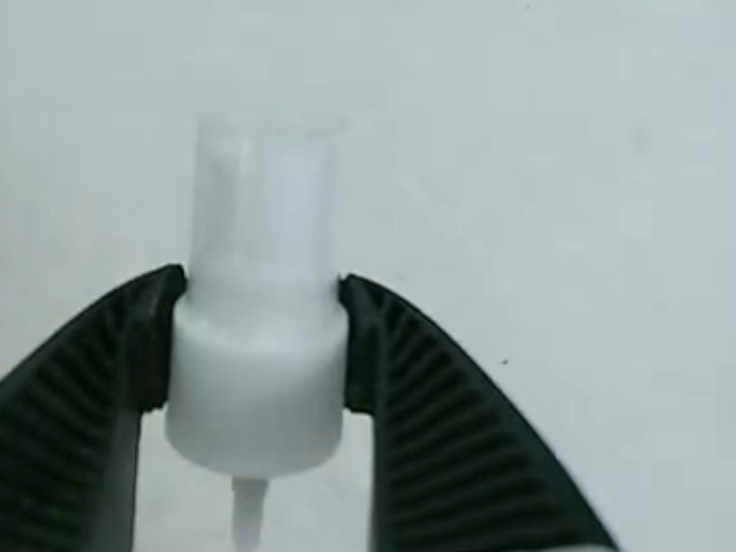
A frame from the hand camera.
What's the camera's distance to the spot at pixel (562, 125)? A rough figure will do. Depth: 287 mm.
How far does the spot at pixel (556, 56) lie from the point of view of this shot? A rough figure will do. About 286 mm from the camera.
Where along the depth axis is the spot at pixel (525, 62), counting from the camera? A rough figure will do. I'd estimate 285 mm.
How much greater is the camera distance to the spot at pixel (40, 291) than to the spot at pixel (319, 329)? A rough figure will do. It's 140 mm farther away.
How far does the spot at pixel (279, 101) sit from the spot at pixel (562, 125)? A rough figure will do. Approximately 90 mm.
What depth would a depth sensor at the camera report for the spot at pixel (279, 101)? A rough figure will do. It's about 275 mm away.
